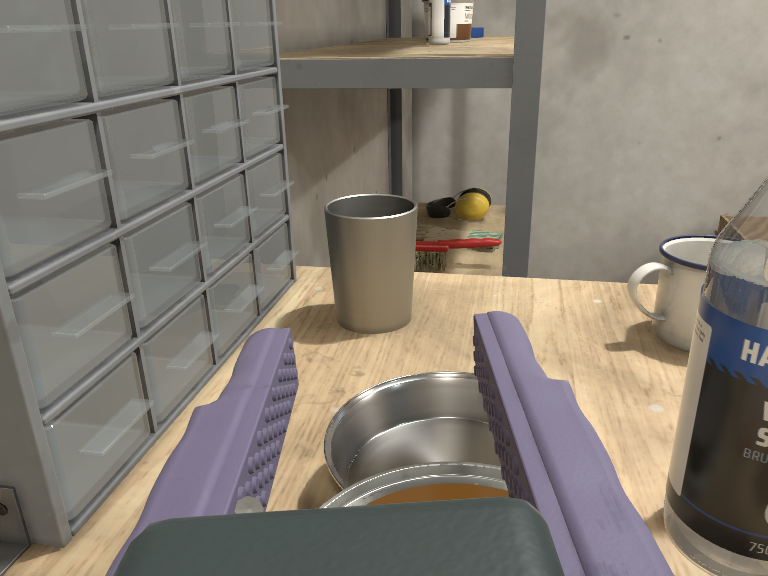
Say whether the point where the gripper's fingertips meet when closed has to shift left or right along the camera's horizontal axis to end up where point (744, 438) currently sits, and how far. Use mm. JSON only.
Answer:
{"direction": "right", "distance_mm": 162}

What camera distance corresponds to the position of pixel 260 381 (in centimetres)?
13.9

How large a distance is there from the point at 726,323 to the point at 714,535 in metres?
0.11

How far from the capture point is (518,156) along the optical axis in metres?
0.91

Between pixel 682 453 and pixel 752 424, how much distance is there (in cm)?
4.8

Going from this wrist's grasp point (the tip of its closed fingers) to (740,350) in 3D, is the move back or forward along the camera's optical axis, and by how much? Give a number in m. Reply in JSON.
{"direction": "forward", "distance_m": 0.116}

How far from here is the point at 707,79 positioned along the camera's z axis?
86.99 inches

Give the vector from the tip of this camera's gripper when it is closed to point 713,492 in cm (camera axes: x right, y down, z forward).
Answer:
(15.8, 8.2, 14.4)

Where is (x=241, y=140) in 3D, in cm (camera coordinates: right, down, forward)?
(-12.2, -12.7, 55.7)

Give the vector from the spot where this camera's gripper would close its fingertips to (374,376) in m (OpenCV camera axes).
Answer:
(-0.008, 0.055, 0.353)

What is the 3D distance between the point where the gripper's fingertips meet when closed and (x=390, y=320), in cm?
42.2

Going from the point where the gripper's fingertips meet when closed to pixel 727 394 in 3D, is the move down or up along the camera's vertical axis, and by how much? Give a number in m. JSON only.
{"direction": "down", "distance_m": 0.032}

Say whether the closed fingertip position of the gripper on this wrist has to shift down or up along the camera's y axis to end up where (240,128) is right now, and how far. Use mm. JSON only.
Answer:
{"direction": "up", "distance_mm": 152}

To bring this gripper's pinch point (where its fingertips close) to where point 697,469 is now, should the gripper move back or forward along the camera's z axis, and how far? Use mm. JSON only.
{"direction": "forward", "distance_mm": 150}

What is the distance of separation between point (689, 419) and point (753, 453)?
3.3 cm

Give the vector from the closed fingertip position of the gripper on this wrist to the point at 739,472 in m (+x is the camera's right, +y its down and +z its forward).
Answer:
(0.164, 0.069, 0.131)

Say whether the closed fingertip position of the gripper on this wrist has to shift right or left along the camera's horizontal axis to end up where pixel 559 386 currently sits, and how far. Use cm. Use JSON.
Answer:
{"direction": "right", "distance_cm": 3.4}

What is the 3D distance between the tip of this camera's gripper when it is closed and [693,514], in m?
0.24

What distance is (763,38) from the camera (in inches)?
83.95

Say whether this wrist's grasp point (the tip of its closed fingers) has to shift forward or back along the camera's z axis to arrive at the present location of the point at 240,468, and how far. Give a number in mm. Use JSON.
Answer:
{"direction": "back", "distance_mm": 58}
